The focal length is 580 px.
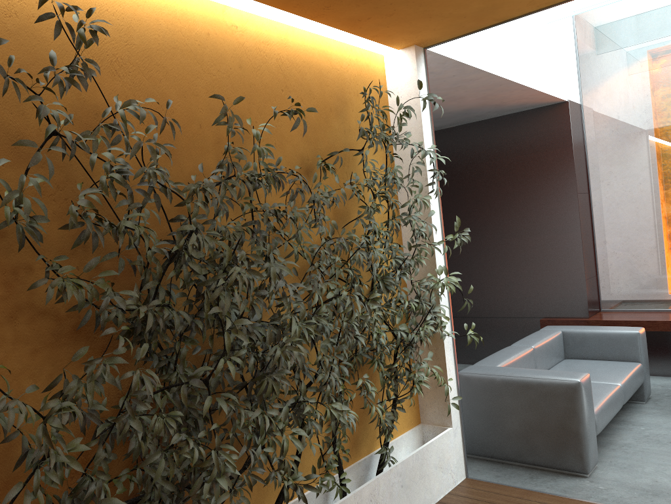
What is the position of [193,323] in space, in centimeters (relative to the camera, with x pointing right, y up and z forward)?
(-57, -29, 233)

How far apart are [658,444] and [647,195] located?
3.09 metres

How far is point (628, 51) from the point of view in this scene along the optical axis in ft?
20.9

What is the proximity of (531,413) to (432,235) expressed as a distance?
1428mm

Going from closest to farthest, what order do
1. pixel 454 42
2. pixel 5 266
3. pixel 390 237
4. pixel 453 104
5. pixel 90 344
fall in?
pixel 5 266
pixel 90 344
pixel 390 237
pixel 454 42
pixel 453 104

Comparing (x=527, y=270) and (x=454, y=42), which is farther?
(x=527, y=270)

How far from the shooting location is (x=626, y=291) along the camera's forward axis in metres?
6.59

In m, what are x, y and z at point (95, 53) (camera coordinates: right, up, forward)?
(-0.99, 0.82, 2.40)

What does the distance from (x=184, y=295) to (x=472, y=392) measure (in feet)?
8.87

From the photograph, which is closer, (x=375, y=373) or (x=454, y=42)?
(x=375, y=373)

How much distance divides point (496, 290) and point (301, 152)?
4.43m

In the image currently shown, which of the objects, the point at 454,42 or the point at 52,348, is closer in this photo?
the point at 52,348

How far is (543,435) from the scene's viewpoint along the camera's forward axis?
158 inches

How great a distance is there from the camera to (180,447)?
2406 mm

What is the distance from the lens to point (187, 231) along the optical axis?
2.31 metres

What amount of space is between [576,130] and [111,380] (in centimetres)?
605

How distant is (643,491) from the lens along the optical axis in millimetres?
3624

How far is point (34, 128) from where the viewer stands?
2.18 metres

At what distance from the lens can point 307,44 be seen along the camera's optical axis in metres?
3.44

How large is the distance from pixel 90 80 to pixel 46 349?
1.01 metres

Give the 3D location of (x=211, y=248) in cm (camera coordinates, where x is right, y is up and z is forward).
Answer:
(-51, 1, 240)

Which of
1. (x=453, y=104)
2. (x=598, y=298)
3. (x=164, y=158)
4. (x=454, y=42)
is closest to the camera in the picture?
(x=164, y=158)

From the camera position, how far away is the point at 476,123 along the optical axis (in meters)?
7.05
